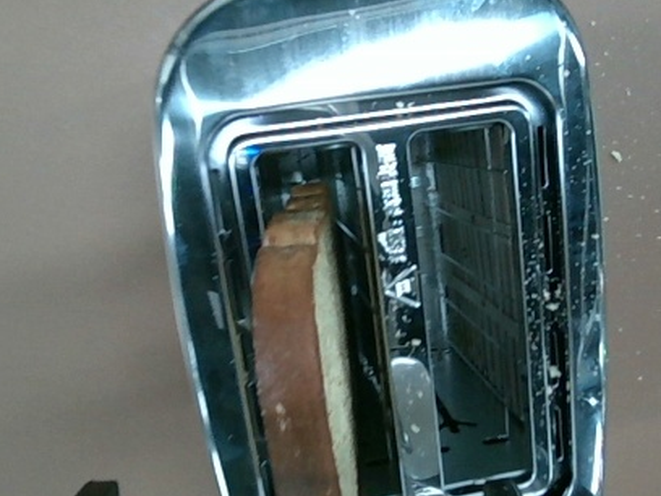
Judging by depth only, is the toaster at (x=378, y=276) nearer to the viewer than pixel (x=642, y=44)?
Yes.

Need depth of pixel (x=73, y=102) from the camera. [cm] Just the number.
37

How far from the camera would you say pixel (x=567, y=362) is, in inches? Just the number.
9

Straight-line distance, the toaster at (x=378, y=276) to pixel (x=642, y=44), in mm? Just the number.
288

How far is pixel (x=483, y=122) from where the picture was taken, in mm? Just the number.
210

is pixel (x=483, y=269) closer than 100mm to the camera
No.

